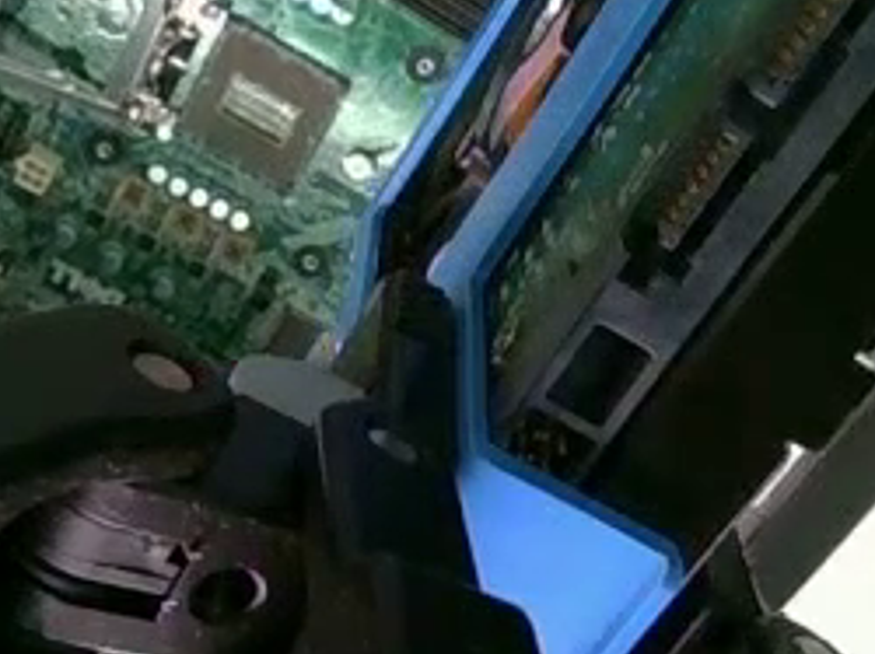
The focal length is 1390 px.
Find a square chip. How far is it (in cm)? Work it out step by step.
Pixel: (260, 110)
Edges: (203, 73), (319, 139)
Apparent size = √((319 − 203)² + (139 − 73)²) = 133 px
True size ≈ 4.0 cm
Distance from the camera = focal length × true size / apparent size = 1390 × 4.0 / 133 = 41.8 cm
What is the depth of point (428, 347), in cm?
14.3
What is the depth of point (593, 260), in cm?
13.6
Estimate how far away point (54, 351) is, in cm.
10.5
